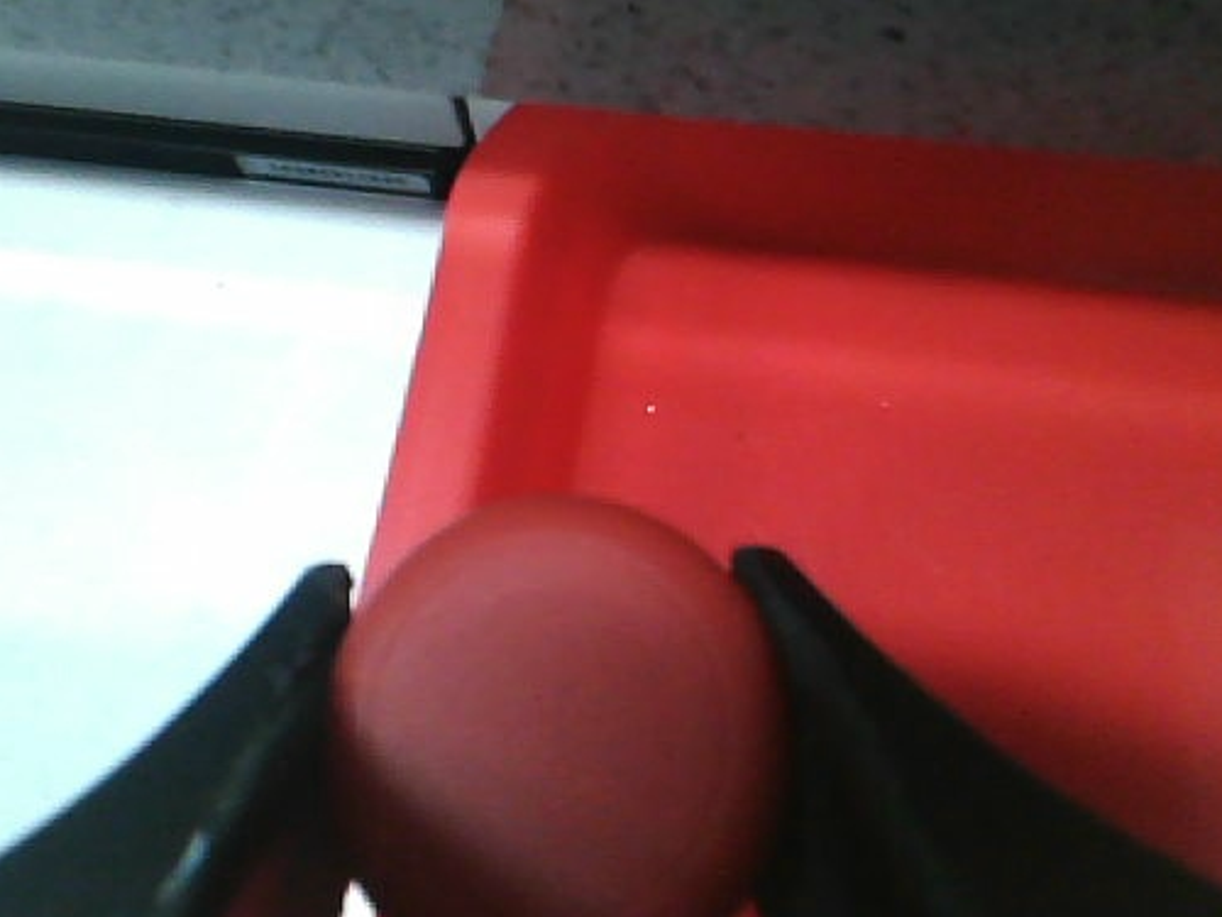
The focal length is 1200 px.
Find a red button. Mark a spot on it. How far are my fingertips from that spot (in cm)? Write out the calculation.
Where the fingertips would meet: pixel (565, 652), depth ≈ 11.7 cm
Red button: pixel (553, 720), depth ≈ 8.9 cm
Ahead = object depth - fingertip depth = 8.9 - 11.7 = -2.8 cm
Right of the fingertips ≈ -0.2 cm
Down from the fingertips ≈ -0.2 cm
Distance = √(ahead² + right² + down²) = √((-2.8)² + (-0.2)² + (-0.2)²) = 2.8 cm
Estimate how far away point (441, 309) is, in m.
0.184
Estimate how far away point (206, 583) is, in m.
0.202
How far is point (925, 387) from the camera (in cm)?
20.0
